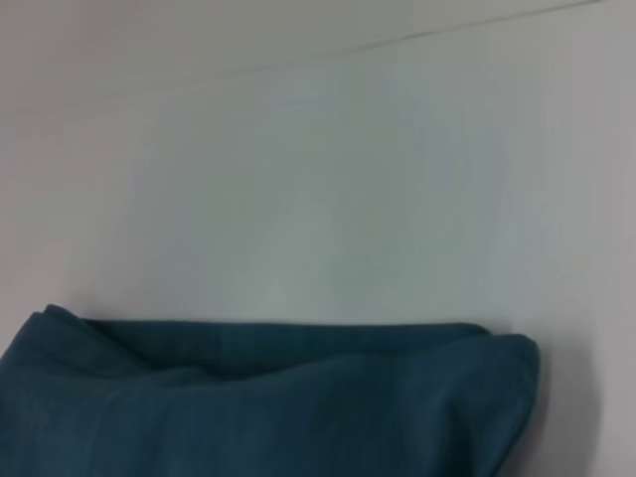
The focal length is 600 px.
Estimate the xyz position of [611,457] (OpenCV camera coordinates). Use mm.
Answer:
(91, 69, 192)

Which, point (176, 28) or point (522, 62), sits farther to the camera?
point (176, 28)

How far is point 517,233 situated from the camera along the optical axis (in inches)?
9.68

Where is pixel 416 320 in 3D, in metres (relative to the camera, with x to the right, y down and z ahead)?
(0.039, 0.033, 0.249)

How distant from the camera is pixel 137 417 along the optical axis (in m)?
0.24

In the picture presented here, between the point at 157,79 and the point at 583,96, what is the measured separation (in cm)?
30.5

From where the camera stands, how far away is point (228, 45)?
42.2 centimetres

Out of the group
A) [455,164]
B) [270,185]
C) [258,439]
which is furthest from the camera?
[270,185]

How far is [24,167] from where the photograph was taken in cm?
48.4

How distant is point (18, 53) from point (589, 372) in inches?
23.95

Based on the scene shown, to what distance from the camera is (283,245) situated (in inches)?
12.01

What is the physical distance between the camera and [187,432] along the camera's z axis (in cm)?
22.5

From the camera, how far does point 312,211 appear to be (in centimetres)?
30.7

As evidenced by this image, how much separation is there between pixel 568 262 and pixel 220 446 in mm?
146

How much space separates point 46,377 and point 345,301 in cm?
14.2

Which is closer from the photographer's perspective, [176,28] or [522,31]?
[522,31]

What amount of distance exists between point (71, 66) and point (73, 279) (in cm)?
24.3

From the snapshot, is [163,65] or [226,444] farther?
[163,65]

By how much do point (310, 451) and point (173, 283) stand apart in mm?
157

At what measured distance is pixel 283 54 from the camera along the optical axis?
38.5 centimetres

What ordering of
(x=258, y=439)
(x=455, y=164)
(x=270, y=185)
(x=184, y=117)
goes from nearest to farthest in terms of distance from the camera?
(x=258, y=439) → (x=455, y=164) → (x=270, y=185) → (x=184, y=117)

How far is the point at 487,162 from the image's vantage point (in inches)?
10.61

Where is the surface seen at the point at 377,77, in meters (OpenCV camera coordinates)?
(0.029, -0.090, 0.332)
